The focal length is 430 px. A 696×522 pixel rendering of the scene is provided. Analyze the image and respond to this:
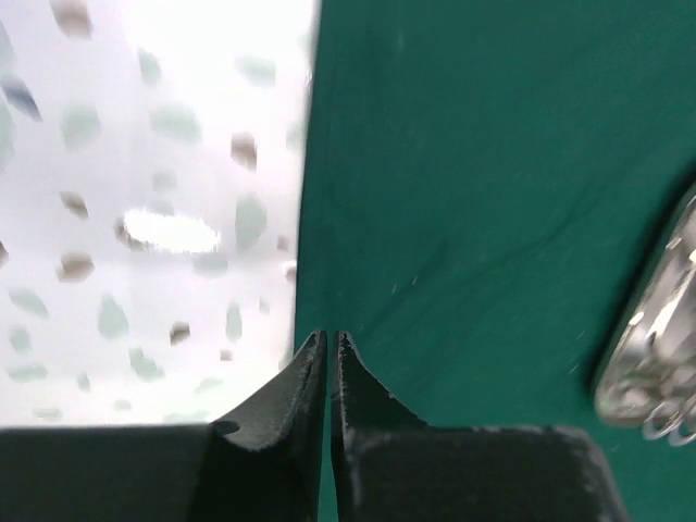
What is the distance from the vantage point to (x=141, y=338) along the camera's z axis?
0.184m

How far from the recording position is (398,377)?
220 millimetres

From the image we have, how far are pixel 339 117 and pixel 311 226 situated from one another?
0.149ft

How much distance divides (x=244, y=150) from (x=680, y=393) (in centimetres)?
30.2

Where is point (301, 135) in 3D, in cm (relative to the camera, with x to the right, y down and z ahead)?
(-2.1, -5.0, 16.4)

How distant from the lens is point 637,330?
0.787 feet

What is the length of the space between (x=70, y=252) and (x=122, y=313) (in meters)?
0.032

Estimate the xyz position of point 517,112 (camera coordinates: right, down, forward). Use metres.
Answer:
(0.068, -0.064, 0.177)

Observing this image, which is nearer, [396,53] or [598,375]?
[396,53]

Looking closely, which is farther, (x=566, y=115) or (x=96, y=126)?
(x=566, y=115)

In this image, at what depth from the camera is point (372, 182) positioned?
0.176 metres

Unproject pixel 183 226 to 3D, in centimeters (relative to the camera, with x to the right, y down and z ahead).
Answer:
(-6.9, -1.5, 16.9)

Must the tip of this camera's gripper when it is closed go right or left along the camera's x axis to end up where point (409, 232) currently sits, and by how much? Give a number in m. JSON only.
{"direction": "right", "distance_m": 0.032}

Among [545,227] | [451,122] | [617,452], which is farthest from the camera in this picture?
[617,452]

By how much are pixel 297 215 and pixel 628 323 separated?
193mm

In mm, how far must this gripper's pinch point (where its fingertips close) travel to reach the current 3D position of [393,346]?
70

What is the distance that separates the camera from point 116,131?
15.1 centimetres

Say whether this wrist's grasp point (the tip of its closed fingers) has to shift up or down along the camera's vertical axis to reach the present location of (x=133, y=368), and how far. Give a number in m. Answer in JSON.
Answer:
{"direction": "down", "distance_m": 0.022}

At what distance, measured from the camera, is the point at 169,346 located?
18.8 cm

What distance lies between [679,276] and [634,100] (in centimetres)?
10.6

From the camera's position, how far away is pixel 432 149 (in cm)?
17.6

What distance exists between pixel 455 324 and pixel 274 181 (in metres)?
0.113

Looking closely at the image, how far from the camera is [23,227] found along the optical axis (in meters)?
0.157

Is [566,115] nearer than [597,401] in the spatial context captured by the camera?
Yes

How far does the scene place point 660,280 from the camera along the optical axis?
0.229m

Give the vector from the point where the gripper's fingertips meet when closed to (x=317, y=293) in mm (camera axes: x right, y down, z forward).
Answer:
(-9, -12, 43)

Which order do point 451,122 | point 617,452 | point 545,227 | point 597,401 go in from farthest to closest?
point 617,452
point 597,401
point 545,227
point 451,122
